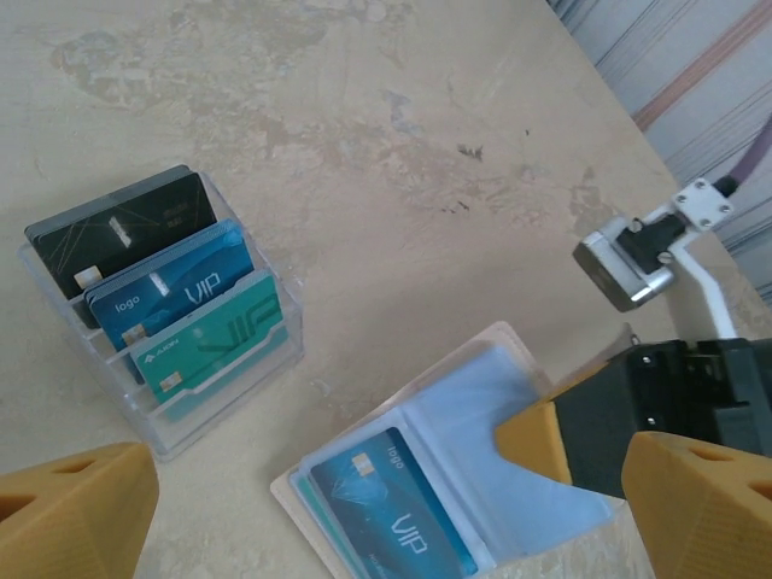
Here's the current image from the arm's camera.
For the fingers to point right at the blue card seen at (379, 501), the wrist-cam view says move down.
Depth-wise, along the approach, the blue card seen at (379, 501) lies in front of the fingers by 4.0 inches.
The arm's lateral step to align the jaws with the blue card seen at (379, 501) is 0.1 inches left.
